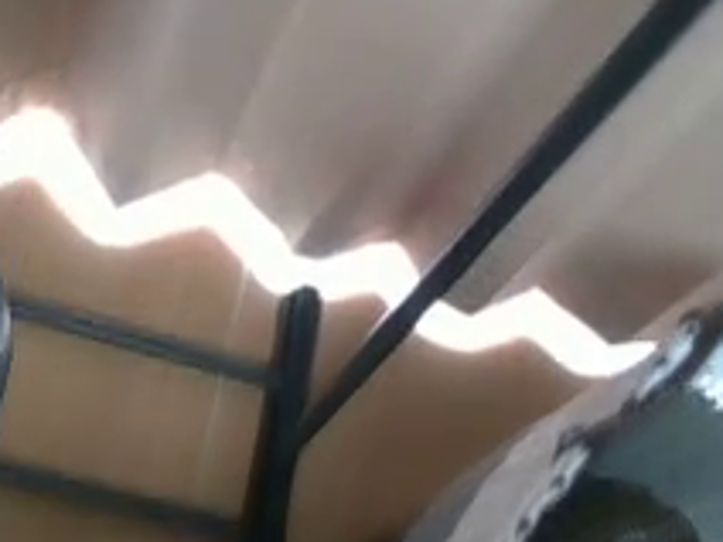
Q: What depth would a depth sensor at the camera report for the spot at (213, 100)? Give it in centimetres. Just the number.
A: 100.7
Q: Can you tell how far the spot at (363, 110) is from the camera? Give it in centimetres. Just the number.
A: 100.8
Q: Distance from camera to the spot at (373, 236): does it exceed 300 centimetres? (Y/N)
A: N.
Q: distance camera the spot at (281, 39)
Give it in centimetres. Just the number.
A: 92.7
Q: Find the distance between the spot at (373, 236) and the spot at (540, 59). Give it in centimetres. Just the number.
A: 30.1
